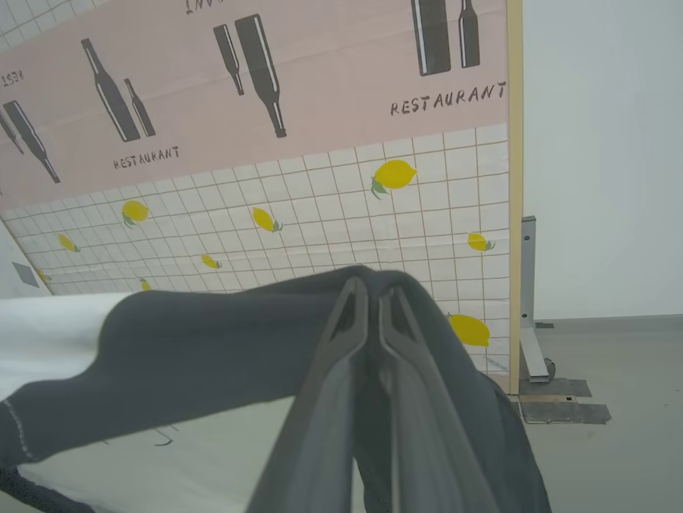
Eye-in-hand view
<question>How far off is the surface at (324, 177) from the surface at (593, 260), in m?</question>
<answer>0.633m</answer>
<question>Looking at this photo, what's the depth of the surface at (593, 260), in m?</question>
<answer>0.763m</answer>
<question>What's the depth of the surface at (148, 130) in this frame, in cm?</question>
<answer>69.1cm</answer>
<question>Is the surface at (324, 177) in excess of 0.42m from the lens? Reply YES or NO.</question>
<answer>YES</answer>
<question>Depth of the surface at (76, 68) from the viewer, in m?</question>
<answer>0.665m</answer>
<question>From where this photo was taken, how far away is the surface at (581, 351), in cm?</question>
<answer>82.5cm</answer>
